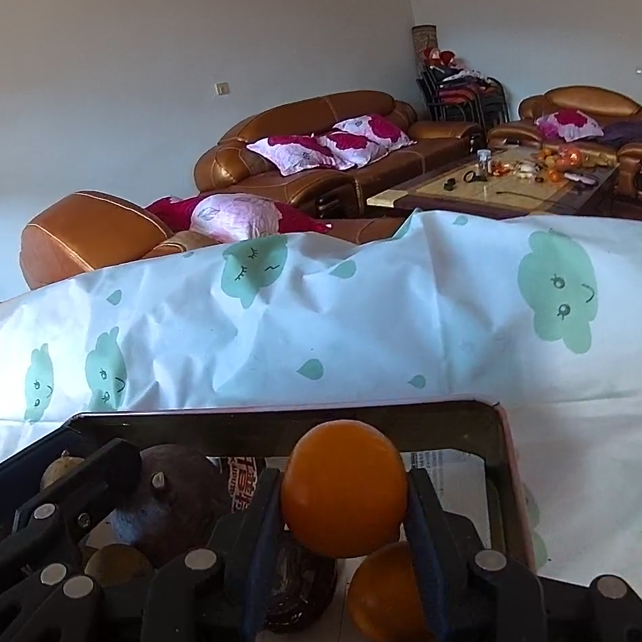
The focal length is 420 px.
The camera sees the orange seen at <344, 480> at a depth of 10.3 centimetres.
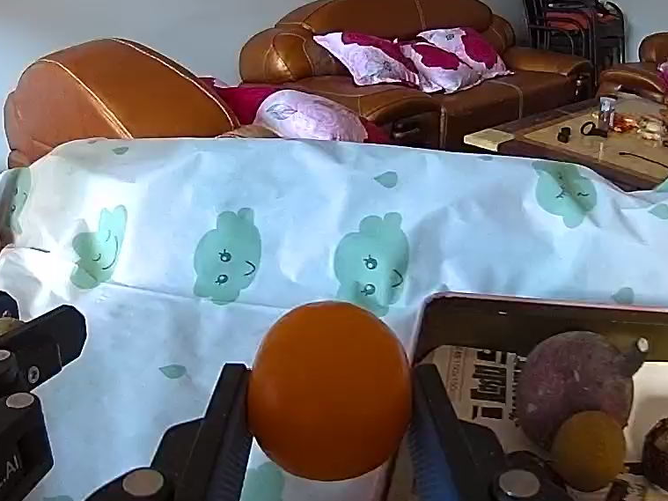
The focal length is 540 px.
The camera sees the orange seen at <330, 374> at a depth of 10.5 centimetres.
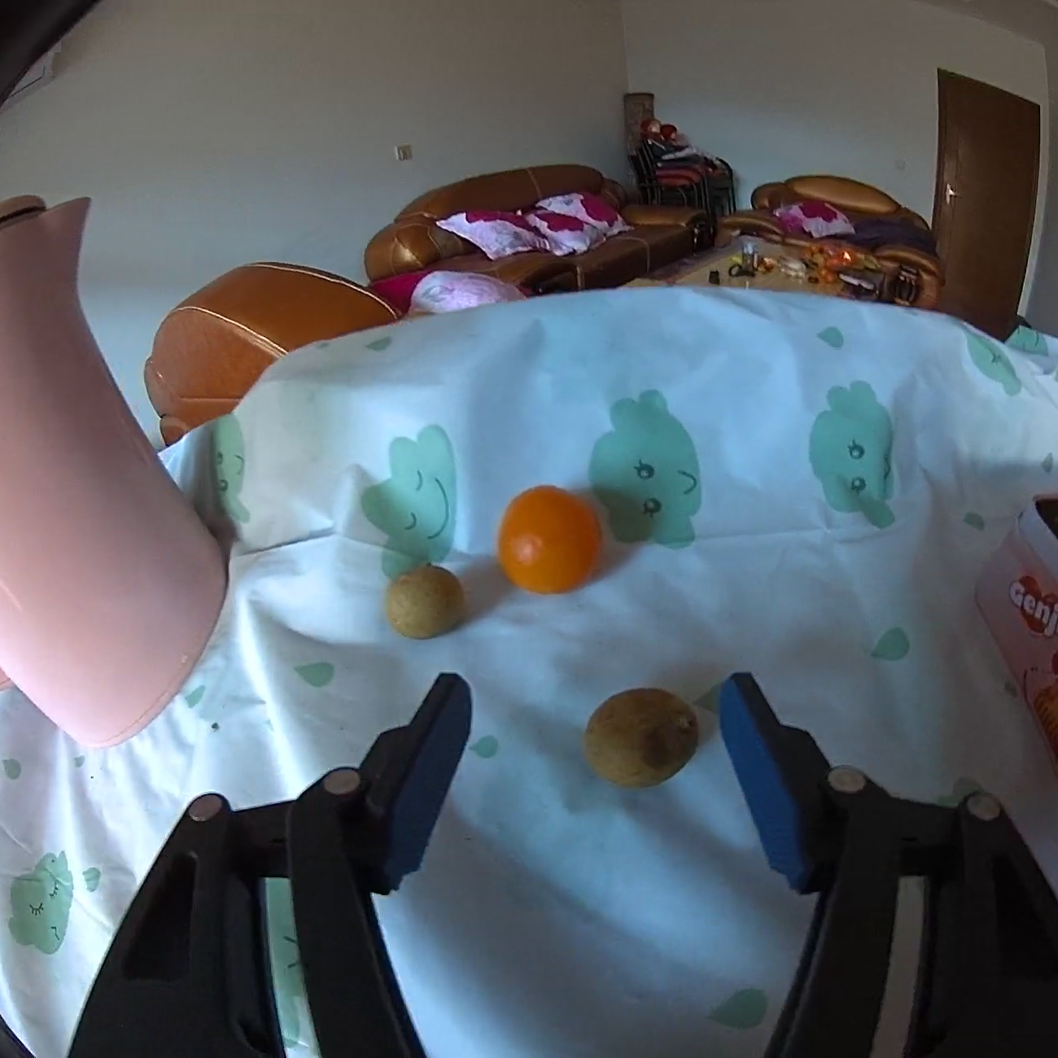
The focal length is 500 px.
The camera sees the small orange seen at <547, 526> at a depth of 16.2 centimetres.
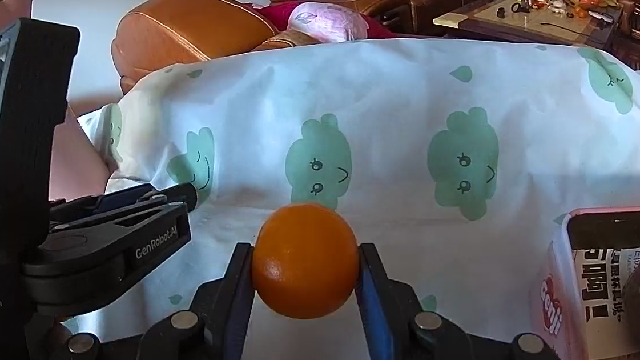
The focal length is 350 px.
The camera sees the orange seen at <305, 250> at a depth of 10.4 centimetres.
